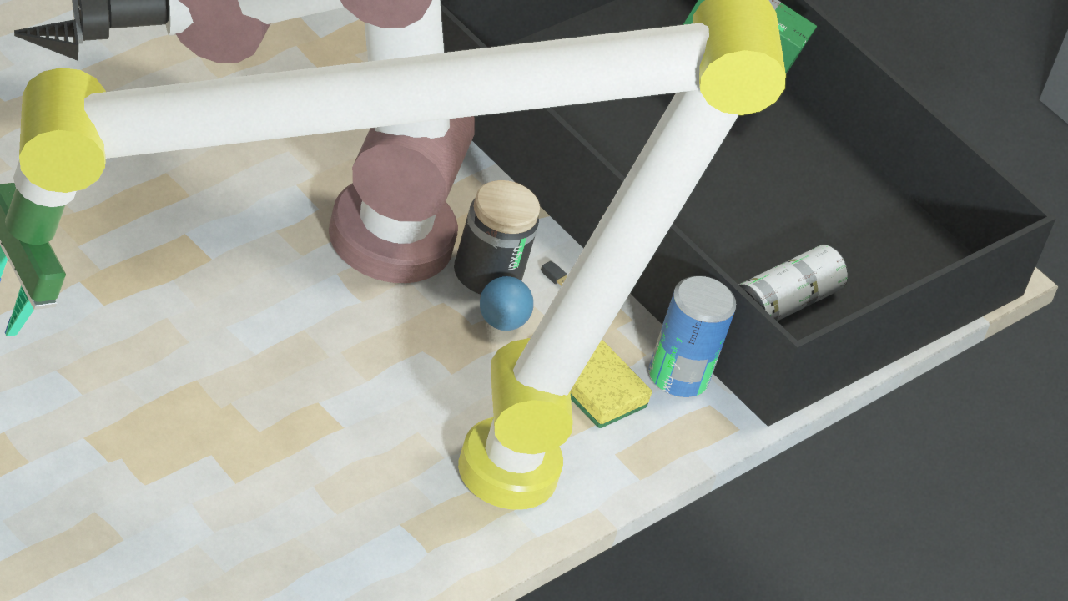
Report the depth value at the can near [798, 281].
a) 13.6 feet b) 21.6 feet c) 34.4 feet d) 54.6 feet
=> a
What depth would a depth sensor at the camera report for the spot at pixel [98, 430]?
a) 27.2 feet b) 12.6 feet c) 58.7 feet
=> b
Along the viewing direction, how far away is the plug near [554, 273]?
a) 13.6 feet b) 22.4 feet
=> a
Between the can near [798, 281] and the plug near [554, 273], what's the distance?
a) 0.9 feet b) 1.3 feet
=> a
